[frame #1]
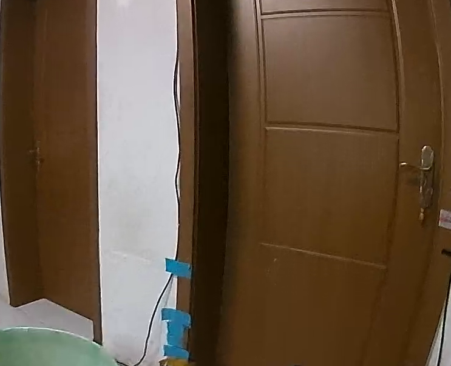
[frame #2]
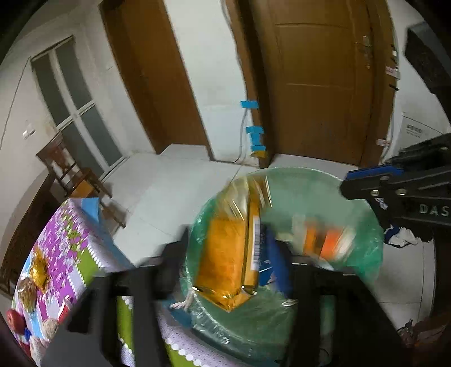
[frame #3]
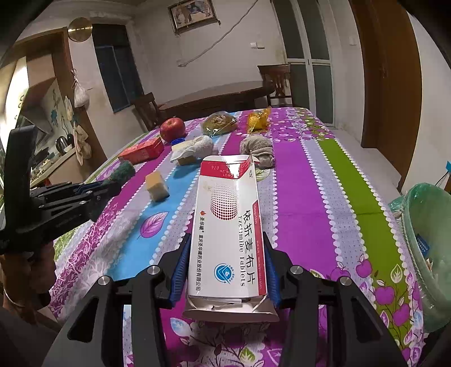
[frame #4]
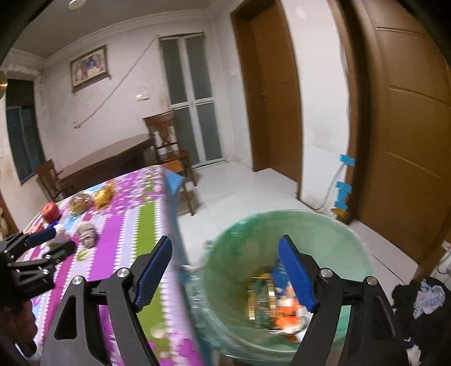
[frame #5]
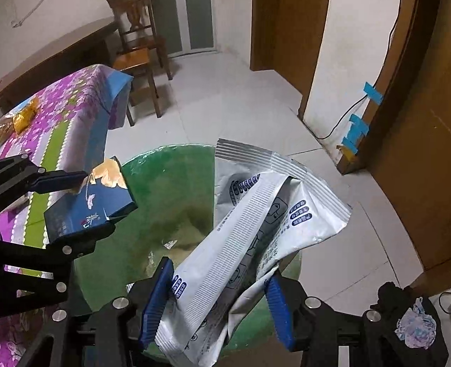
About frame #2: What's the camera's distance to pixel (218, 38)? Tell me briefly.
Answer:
I'd say 2.5 feet.
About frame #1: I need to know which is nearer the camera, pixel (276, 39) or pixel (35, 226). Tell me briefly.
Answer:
Pixel (276, 39) is closer.
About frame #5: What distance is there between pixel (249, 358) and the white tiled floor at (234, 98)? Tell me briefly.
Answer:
Roughly 5.4 feet in a straight line.
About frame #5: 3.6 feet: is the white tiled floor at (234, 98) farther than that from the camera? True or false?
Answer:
true
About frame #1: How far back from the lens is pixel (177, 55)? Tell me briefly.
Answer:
Maybe 4.2 feet.
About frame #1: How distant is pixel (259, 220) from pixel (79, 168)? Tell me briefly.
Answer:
Around 3.4 feet.
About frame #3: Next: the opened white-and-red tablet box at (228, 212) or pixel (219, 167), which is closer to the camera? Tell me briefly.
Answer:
The opened white-and-red tablet box at (228, 212) is closer.
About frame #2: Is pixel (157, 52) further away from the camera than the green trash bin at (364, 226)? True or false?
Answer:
true
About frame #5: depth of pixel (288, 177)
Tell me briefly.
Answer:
Approximately 0.4 feet.
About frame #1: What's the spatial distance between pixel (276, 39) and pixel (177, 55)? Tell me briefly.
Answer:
About 1.3 feet apart.
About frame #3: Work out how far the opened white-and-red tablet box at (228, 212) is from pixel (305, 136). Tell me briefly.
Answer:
About 1.0 feet apart.
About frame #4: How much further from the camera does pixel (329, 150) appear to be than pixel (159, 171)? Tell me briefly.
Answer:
1.5 feet more distance.
